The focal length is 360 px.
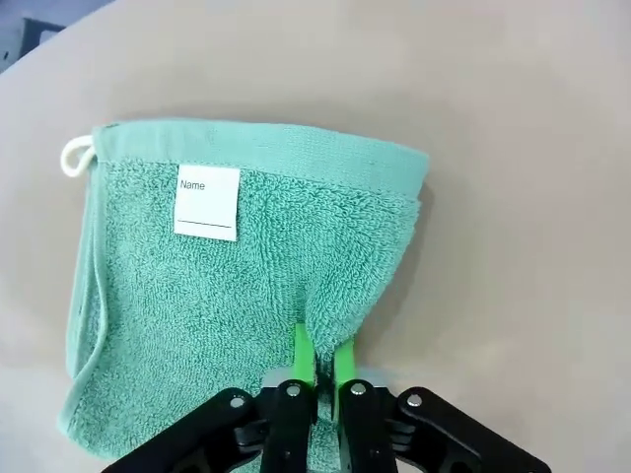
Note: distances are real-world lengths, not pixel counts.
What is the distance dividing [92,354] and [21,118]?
7.82 inches

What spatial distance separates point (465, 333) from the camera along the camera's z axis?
0.500ft

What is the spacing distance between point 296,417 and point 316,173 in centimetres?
8.2

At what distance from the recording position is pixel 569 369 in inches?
5.62

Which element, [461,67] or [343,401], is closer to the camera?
[343,401]

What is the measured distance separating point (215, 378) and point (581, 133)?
206 mm

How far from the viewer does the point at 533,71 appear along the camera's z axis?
13.1 centimetres

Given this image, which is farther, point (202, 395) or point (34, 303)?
point (34, 303)

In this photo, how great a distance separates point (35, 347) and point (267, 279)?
0.24 metres

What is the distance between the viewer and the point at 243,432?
88mm

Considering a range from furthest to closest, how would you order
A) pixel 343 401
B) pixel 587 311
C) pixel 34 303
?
pixel 34 303 → pixel 587 311 → pixel 343 401

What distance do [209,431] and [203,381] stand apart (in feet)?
0.25

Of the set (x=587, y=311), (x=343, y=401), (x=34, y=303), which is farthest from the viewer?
(x=34, y=303)

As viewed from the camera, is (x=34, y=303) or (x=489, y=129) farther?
(x=34, y=303)

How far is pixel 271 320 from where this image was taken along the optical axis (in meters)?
0.14

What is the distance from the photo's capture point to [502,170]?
0.462ft

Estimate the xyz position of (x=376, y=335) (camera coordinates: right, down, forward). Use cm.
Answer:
(2.7, 4.2, 16.1)

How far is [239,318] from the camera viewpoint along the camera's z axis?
143mm

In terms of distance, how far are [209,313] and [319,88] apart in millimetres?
112

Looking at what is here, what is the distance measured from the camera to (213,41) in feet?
0.53

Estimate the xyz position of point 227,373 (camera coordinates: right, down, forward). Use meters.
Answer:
(-0.040, 0.057, 0.149)

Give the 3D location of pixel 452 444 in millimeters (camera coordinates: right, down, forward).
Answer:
(35, 52, 79)

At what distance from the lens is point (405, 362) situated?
6.29 inches
